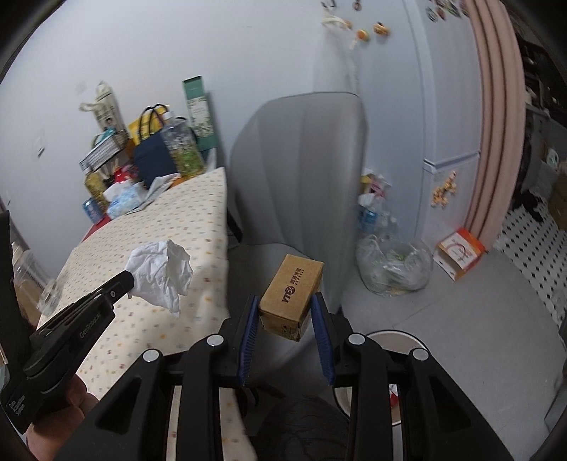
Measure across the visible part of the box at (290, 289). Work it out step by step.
True size ≈ 5.2 cm
Edge pixels: (277, 334), (300, 257)
Size in pixels = √((300 - 277)² + (334 - 257)²) = 80 px
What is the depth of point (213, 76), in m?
0.74
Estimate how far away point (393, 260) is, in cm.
87.5
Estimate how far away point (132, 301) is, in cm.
28.0
